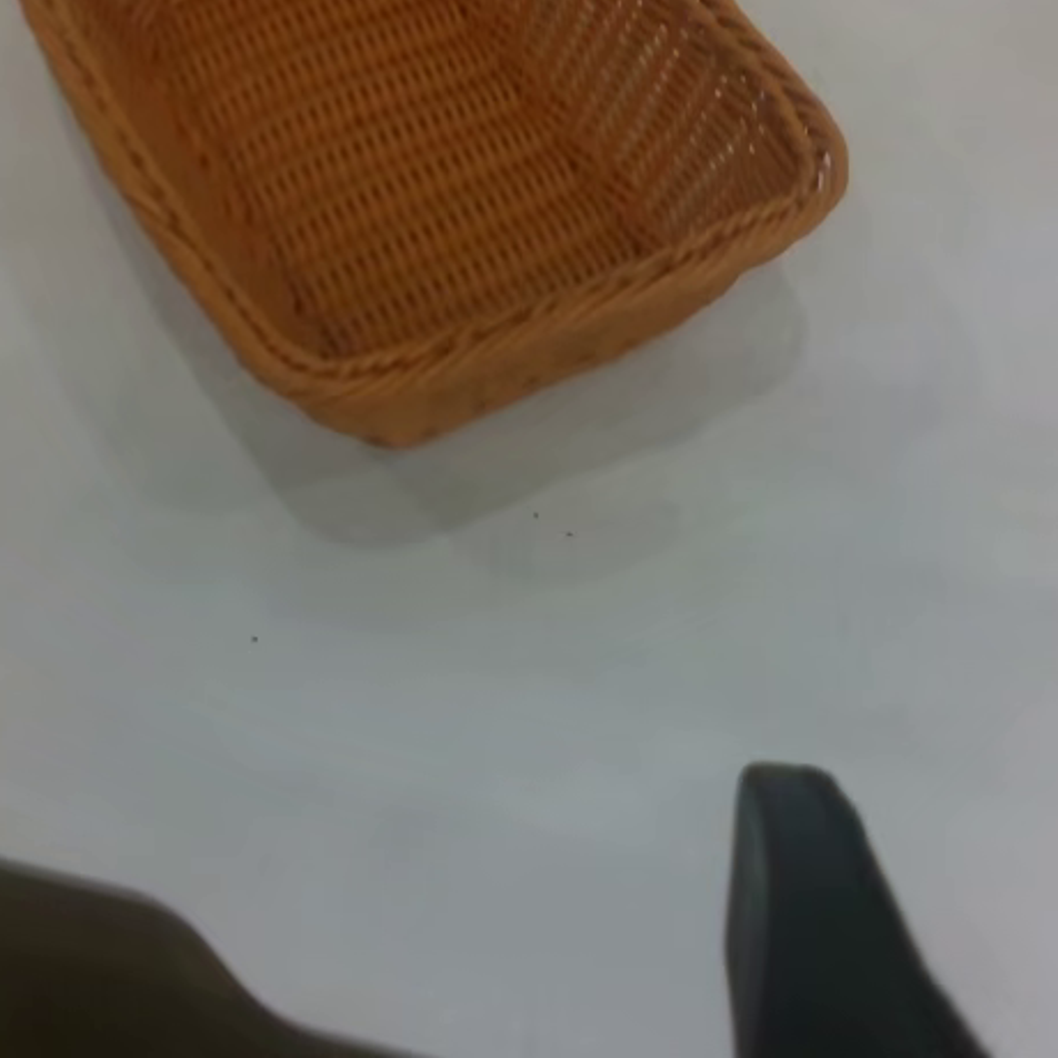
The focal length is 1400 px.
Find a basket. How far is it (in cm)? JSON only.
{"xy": [435, 178], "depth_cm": 52.6}
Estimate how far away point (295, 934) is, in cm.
40.7
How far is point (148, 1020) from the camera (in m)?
1.178
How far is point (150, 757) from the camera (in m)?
0.431
